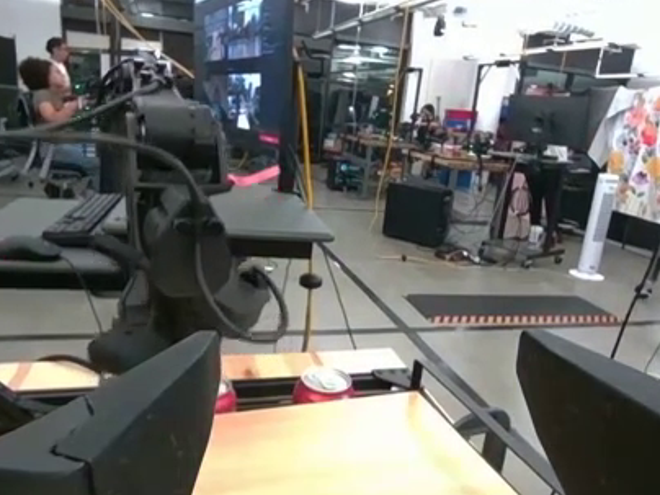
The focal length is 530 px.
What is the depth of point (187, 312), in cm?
45.2
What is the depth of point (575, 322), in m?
3.394
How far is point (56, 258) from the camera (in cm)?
99.0
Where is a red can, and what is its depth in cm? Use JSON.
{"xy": [324, 383], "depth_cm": 52.4}
